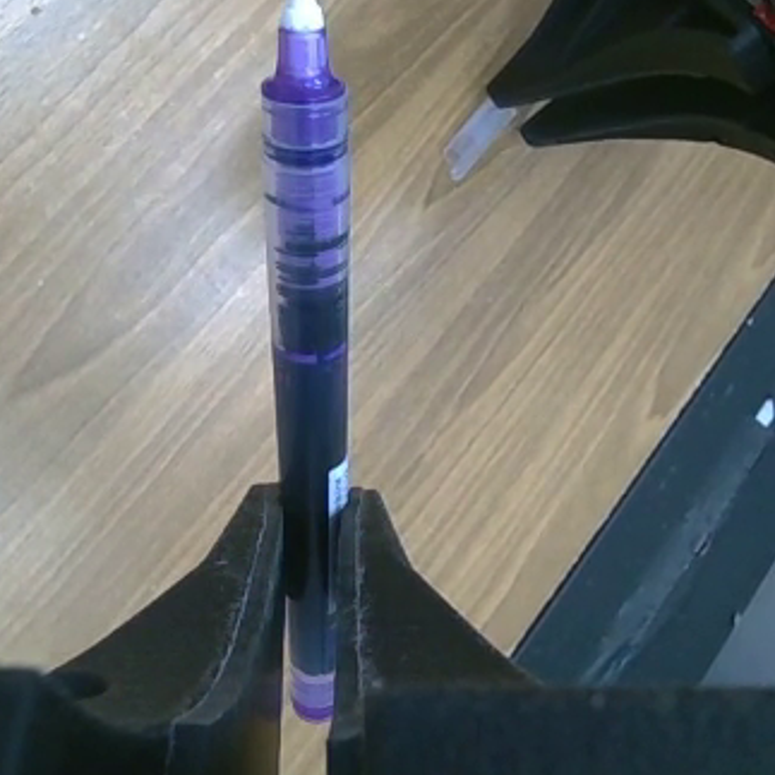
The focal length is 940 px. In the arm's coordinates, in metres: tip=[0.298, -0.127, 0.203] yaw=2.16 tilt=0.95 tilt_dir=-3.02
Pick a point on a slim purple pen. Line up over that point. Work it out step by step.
Slim purple pen: pixel (301, 92)
Going straight down, the gripper lands at: (33, 420)
Offset right in the picture ≈ -0.026 m, after correcting for the viewing angle (in raw pixels, the point is right of the landing spot)
Offset up in the picture ≈ 0.052 m
Picture right, in the arm's axes = (cos(yaw), sin(yaw)) = (cos(2.16), sin(2.16)) = (-0.556, 0.831)
Picture up, in the arm's axes = (-sin(yaw), cos(yaw)) = (-0.831, -0.556)
Move = offset right × picture right + offset up × picture up = -0.026 × (-0.556, 0.831) + 0.052 × (-0.831, -0.556) = (-0.029, -0.051) m
Target = tip + move = (0.298, -0.127) + (-0.029, -0.051) = (0.269, -0.178) m
Length of the move = √((-0.029)² + (-0.051)²) = 0.059 m
Lined up before the move (within 0.02 m)? 0.059 ≥ 0.02, so no
